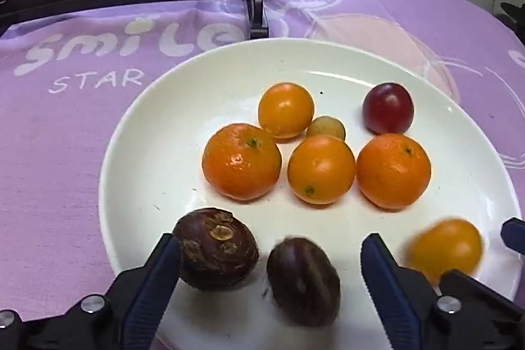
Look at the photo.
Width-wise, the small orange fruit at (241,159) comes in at 4.2 centimetres.
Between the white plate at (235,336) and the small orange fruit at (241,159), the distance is 8.8 centimetres.
